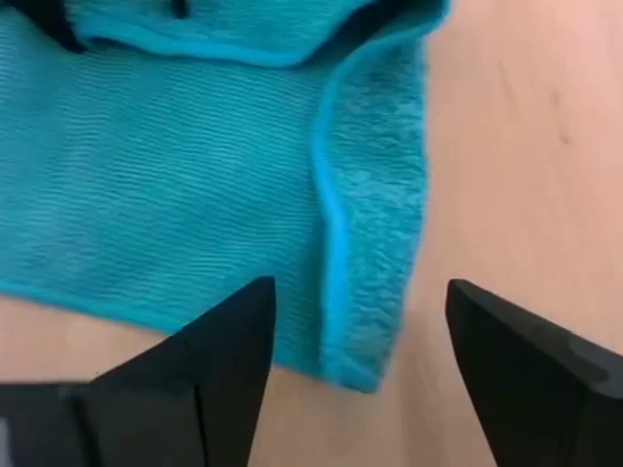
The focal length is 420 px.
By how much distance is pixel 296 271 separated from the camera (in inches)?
4.86

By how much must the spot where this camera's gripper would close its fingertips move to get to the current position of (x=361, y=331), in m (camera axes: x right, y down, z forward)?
(-0.001, 0.008, 0.006)

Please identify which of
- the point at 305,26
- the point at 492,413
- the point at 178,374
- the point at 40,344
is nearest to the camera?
the point at 178,374

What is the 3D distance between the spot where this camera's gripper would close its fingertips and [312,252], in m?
0.026

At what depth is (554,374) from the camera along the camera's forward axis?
0.213 feet

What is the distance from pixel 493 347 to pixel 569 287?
0.204 feet

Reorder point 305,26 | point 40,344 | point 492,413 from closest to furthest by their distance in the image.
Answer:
point 492,413 → point 40,344 → point 305,26

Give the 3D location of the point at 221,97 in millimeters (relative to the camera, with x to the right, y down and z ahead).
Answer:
(-30, -45, 142)

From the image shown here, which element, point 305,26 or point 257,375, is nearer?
point 257,375

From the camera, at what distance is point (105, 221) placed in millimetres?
125

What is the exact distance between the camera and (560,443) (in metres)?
0.064

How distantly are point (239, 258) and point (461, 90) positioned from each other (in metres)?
0.101

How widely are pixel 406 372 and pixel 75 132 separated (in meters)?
0.126

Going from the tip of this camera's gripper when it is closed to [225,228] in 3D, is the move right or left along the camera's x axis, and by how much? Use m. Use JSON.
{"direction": "left", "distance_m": 0.040}

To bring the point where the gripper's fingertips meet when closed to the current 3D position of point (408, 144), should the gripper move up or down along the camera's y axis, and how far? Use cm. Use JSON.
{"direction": "up", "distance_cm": 4.8}

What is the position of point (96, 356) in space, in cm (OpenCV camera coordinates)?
(-5.8, 3.3, 11.4)

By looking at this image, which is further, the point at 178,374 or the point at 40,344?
the point at 40,344

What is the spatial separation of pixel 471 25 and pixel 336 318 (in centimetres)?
12.9

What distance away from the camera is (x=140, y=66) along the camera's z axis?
0.477ft

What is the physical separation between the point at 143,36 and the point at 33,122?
0.045m

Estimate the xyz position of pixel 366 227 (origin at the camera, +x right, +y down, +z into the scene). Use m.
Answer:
(0.016, -0.002, 0.123)

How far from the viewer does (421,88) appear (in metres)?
0.141

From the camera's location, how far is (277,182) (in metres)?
0.131

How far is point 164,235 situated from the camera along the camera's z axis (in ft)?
0.411

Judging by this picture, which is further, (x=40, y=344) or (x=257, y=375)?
(x=40, y=344)

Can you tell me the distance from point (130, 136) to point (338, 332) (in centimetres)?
9.0

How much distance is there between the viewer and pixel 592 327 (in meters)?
0.123
